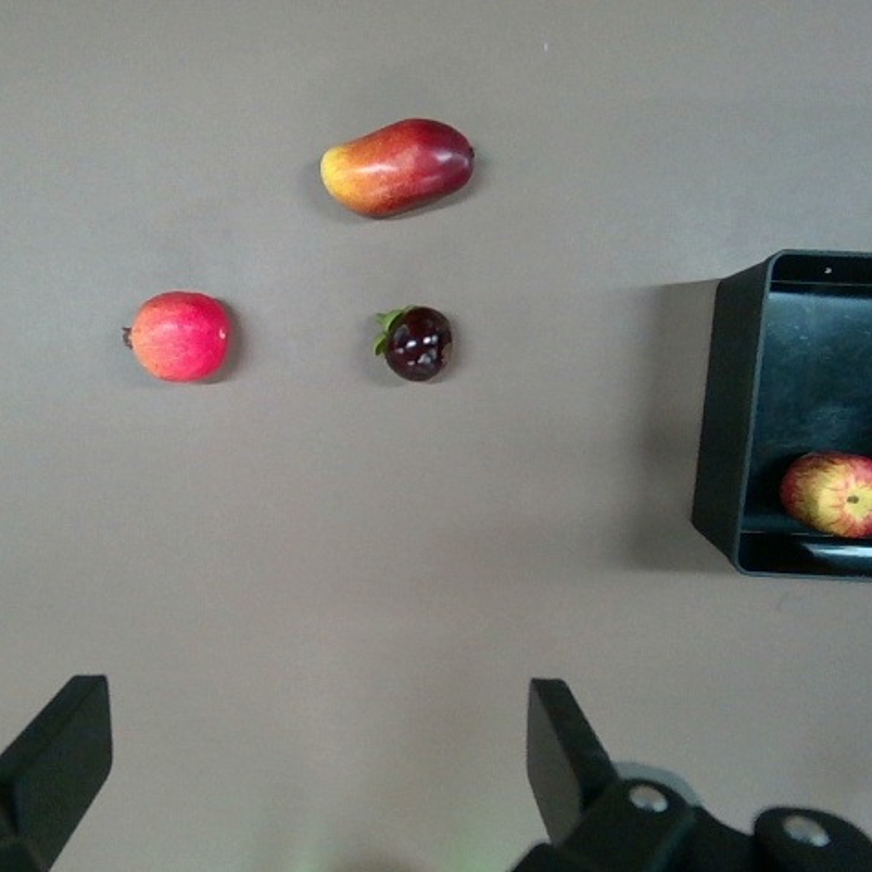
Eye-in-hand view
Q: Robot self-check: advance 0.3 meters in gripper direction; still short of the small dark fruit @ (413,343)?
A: Yes.
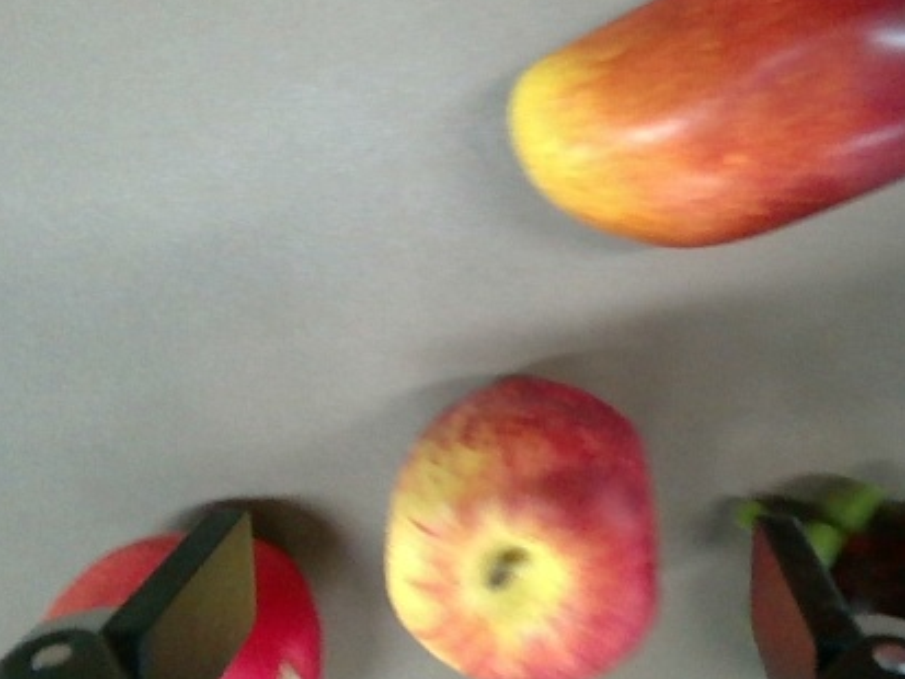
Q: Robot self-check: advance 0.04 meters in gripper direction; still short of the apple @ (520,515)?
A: No.
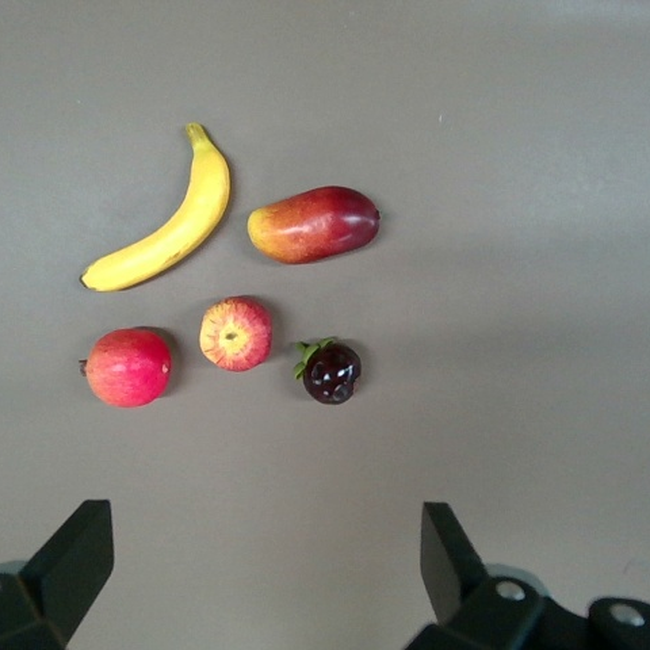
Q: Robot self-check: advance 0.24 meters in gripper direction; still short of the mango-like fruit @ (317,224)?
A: Yes.
